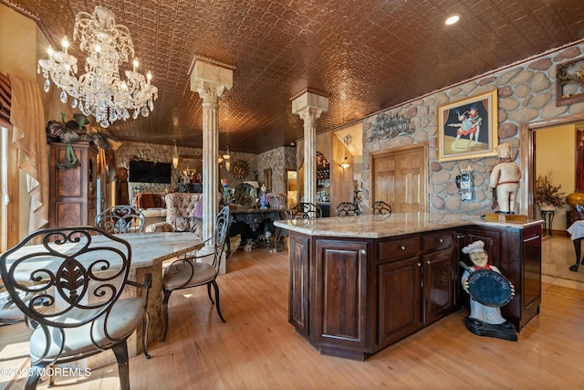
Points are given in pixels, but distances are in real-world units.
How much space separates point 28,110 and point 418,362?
4155 millimetres

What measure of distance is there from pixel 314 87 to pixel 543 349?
4027 millimetres

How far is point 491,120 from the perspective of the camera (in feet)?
11.5

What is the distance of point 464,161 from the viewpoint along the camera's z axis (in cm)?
385

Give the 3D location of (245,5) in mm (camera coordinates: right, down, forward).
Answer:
(-442, -1777, 2188)

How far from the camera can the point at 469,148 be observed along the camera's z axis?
12.3 ft

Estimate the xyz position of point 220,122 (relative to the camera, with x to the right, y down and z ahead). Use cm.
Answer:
(-189, -190, 613)

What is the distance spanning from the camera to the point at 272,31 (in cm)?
254

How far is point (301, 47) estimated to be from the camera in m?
2.83

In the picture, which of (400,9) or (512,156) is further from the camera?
(512,156)

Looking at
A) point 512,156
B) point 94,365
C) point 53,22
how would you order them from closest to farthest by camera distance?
point 94,365 < point 53,22 < point 512,156

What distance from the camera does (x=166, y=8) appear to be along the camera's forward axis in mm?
2217

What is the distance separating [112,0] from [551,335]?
478 cm

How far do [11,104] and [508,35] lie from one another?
526 centimetres

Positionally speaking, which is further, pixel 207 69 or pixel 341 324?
pixel 207 69

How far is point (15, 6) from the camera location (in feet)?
7.40

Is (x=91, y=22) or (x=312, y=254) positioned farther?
(x=91, y=22)

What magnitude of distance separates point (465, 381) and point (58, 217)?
4260 millimetres

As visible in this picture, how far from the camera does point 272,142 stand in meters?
8.46

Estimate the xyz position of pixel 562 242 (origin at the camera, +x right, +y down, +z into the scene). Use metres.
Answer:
(5.79, 1.01, 4.97)

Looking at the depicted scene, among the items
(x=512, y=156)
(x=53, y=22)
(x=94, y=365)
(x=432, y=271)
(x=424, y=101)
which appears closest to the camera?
(x=94, y=365)

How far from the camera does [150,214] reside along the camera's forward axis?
6.10 meters

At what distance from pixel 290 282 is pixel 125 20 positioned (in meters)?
3.08
